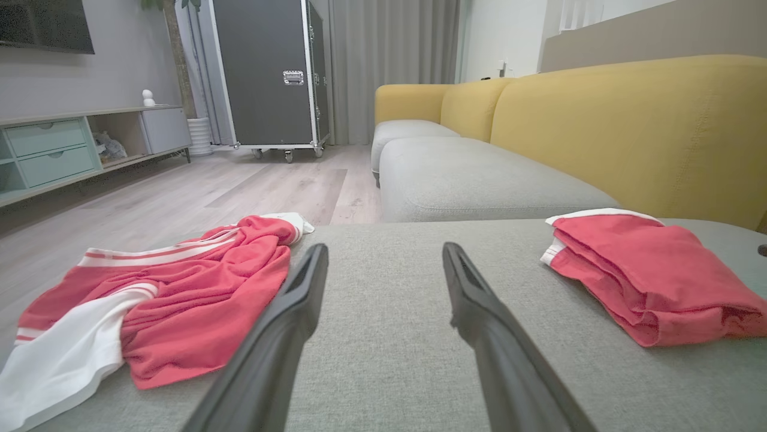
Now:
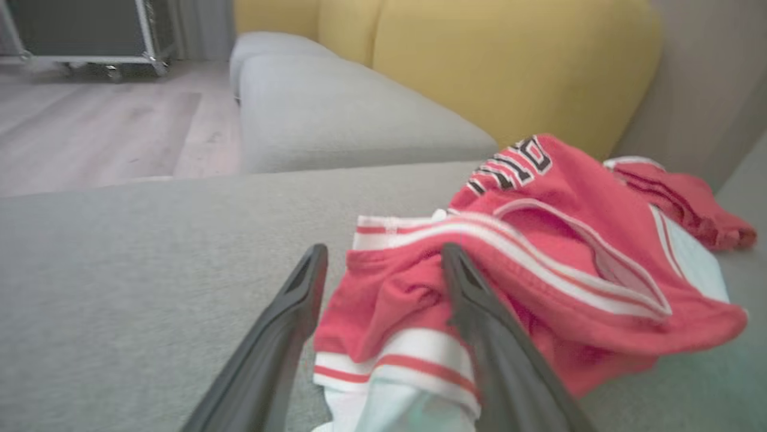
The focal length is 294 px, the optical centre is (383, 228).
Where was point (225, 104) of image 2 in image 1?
[364, 177]
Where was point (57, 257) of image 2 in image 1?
hidden
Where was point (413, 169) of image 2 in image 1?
[530, 220]
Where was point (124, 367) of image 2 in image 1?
[368, 300]
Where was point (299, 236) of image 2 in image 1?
hidden
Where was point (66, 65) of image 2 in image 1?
[258, 150]
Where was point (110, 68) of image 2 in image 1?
[287, 152]
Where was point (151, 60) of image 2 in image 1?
[314, 146]
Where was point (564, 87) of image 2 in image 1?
[689, 149]
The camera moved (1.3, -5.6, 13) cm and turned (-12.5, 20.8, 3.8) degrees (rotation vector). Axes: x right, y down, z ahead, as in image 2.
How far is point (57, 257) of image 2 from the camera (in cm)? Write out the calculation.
Match in image 1: hidden, so can't triangulate
Estimated depth ≈ 18.7 cm
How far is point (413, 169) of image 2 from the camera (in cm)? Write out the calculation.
Match in image 1: (530, 220)
Lens distortion: small
With the camera's turn undone = (530, 220) rotated by (12.5, -20.8, -3.8) degrees = (412, 152)
Disparity in y = 152 - 169 = -17 px
Pixels from centre = 152 - 228 = -76 px
Depth = (focal length · move down - pixels from centre · move ahead) / disparity = (294 · (-5.6) - (-76) · 13) / (-17) = (-1646.4 - (-988)) / (-17) = -658.4 / (-17) = 38.7 cm
